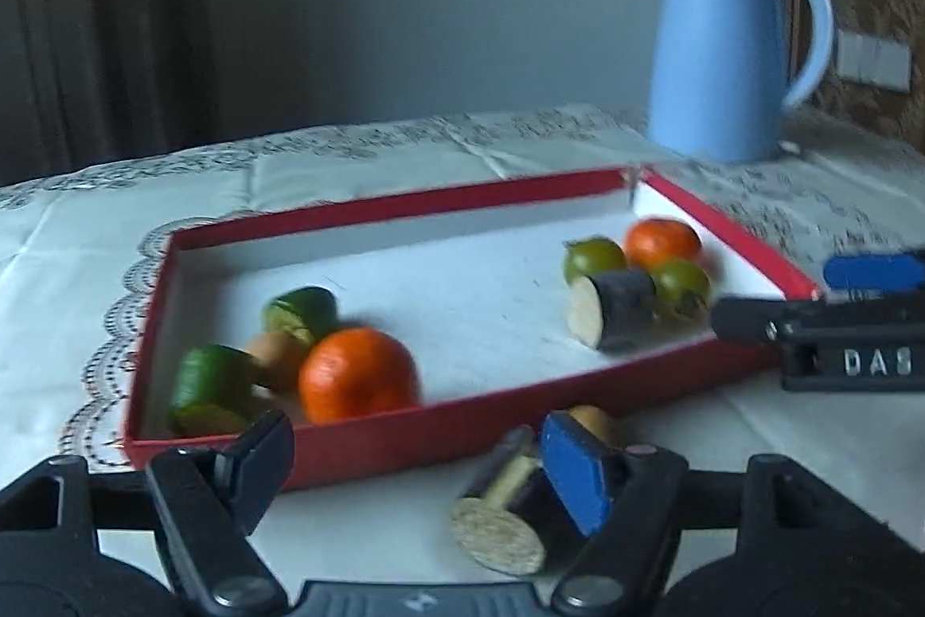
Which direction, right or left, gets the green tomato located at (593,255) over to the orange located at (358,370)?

left

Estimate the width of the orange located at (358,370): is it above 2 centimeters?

yes

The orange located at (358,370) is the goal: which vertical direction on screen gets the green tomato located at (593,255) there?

down

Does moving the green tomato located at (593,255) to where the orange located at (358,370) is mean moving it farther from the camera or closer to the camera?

closer

